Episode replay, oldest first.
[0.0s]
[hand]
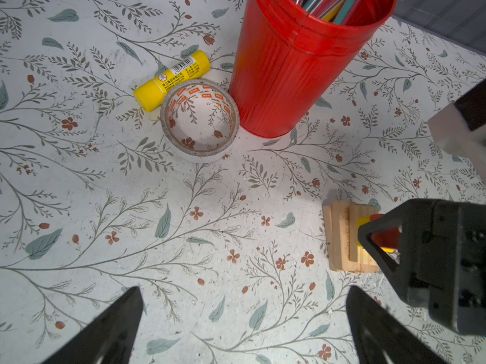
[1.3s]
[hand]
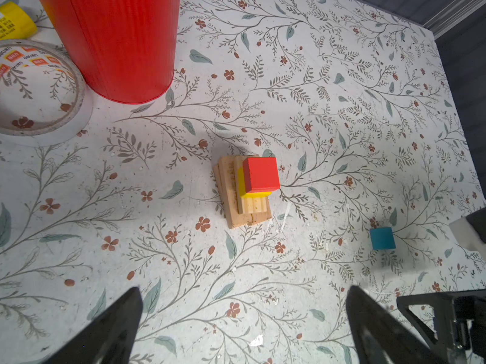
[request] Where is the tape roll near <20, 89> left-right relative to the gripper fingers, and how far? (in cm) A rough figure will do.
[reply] left 22
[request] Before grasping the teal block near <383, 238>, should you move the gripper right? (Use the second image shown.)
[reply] yes
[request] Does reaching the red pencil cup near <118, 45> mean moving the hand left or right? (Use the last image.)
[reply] left
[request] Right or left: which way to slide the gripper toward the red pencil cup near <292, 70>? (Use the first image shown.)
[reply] right
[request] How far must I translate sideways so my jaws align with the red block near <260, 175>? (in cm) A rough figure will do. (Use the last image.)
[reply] right 2
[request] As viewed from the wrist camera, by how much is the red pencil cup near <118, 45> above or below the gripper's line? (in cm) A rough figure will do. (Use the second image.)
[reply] up 10
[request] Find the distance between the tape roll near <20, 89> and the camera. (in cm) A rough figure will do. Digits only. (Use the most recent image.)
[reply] 21
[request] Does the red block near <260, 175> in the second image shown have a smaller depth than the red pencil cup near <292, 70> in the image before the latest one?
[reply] no
